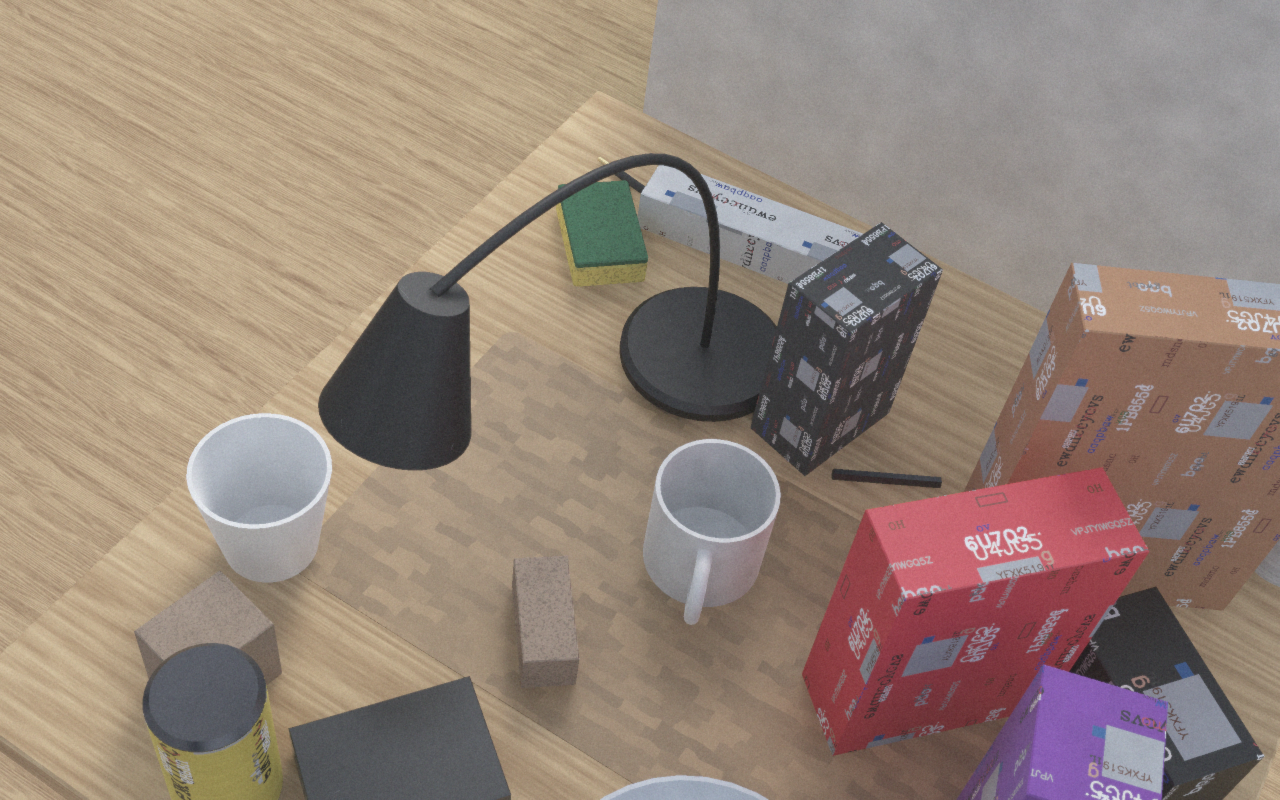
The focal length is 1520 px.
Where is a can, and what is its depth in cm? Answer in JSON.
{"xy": [213, 725], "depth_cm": 81.8}
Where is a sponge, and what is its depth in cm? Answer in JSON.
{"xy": [602, 235], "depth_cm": 120.9}
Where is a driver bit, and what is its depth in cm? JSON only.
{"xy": [886, 478], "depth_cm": 111.4}
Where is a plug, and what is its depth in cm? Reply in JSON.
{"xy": [626, 177], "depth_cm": 128.5}
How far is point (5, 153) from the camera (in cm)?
253.9
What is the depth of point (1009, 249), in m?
1.38
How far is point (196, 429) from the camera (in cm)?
223.0
